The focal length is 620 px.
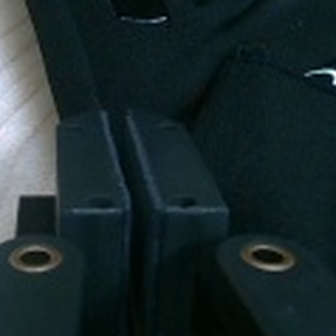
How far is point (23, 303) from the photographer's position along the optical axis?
6.5cm

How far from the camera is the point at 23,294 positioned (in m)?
0.067

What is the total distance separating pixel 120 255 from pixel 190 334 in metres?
0.015

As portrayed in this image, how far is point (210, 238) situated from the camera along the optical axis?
8.2cm

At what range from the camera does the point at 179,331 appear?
8.4 centimetres

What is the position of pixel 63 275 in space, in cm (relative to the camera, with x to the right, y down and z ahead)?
(-1.2, 1.3, 7.1)

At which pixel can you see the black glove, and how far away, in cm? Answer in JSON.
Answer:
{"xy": [267, 49], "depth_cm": 12.9}

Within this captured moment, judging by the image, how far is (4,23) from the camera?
128mm

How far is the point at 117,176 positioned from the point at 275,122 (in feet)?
0.143

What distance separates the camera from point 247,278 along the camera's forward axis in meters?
0.072

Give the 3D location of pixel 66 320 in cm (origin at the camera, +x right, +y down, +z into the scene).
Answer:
(-1.1, 1.6, 6.3)

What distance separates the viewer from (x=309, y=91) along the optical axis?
128mm

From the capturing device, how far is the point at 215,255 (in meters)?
0.076
